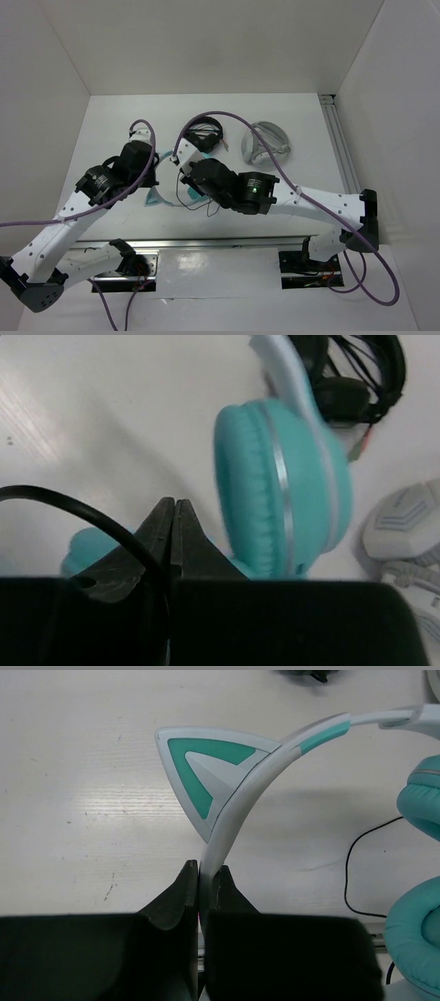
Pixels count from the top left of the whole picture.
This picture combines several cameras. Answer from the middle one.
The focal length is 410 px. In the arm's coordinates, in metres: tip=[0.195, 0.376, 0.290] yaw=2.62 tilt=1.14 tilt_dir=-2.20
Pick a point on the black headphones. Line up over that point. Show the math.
Black headphones: pixel (348, 364)
Going straight down, the gripper lands at: (125, 542)
Offset right in the picture ≈ 0.249 m
Offset up in the picture ≈ 0.207 m
Picture right, in the arm's axes = (cos(yaw), sin(yaw)) = (cos(2.62), sin(2.62)) = (-0.867, 0.498)
Picture up, in the arm's axes = (-sin(yaw), cos(yaw)) = (-0.498, -0.867)
Move = offset right × picture right + offset up × picture up = 0.249 × (-0.867, 0.498) + 0.207 × (-0.498, -0.867) = (-0.319, -0.055) m
Goal = tip + move = (0.195, 0.376) + (-0.319, -0.055) = (-0.124, 0.321) m
Length of the move = √((-0.319)² + (-0.055)²) = 0.324 m
Lined up already (within 0.02 m)? 0.324 ≥ 0.02, so no
